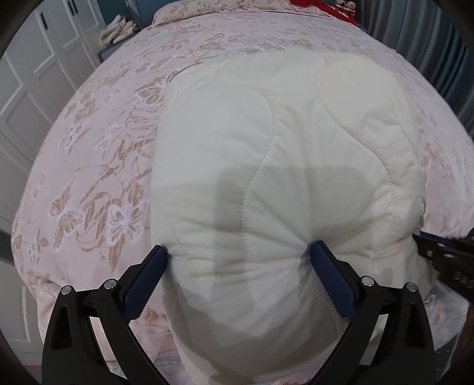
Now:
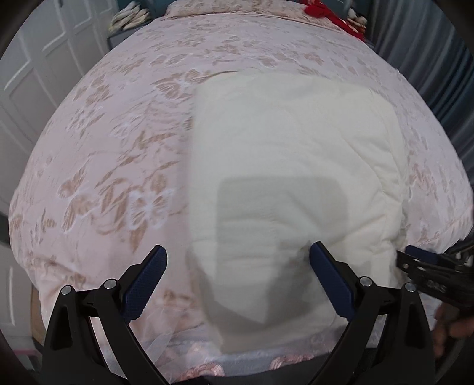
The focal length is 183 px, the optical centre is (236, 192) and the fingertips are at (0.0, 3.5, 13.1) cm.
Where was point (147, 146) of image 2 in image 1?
[126, 156]
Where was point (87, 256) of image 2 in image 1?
[75, 273]
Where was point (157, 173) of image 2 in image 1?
[134, 183]
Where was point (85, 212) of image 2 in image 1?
[72, 229]
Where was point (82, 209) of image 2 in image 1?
[69, 226]
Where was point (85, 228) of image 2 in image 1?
[72, 245]
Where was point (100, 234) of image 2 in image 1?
[84, 251]
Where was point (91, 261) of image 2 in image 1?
[78, 279]
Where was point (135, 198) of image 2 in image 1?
[113, 212]
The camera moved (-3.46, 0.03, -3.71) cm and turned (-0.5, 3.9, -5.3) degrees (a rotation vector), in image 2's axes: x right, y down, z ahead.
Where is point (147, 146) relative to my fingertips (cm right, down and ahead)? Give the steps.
Same point in image 1: (126, 156)
Lens distortion: too large to triangulate
Depth by eye ≈ 26.3 cm
Right of the camera ≈ -14.4 cm
Down from the camera ≈ -7.4 cm
From the fingertips = (right, down, depth) - fingertips = (-14.4, -7.4, 26.3) - (0.0, 3.5, 13.1) = (-14.4, -10.9, 13.2) cm
Is that point where the fingertips would close? no
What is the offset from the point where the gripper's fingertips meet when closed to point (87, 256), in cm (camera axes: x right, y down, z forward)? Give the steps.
Same point in image 1: (75, 273)
Lens distortion: too large to triangulate
Depth by eye ≈ 17.9 cm
Right of the camera ≈ -20.8 cm
Down from the camera ≈ 8.8 cm
From the fingertips = (right, down, depth) - fingertips = (-20.8, 8.8, 17.9) - (0.0, 3.5, 13.1) = (-20.8, 5.3, 4.8) cm
Is that point where the fingertips would close? no
